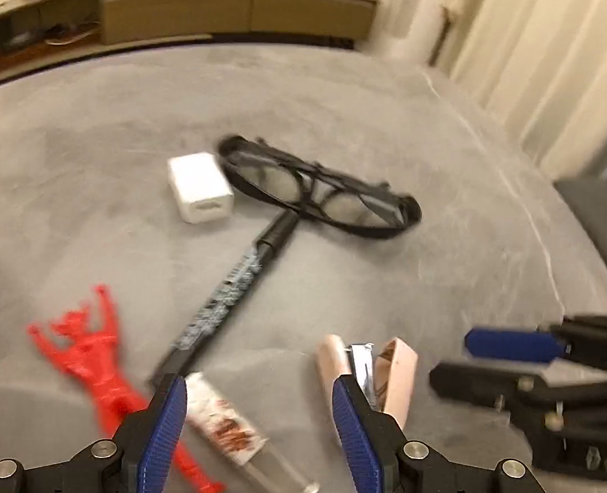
For this image, determine the depth of point (26,164). Measure in centimetres.
22.3

So how far is the long low sideboard at (175,13) from the white charger cube at (198,189) (centimetres)?
128.0

how far away is the printed label at (238,432) from the camera in this shot
Measure in centimetres.
14.0

How far is the printed label at (238,432) to the black marker at (228,301) (centimetres)?
6.9

How far is point (177,13) away from point (26,164) (centimetres)?
120.3

How far from the camera would you say the black marker at (228,301) is (centimetres)?
18.1

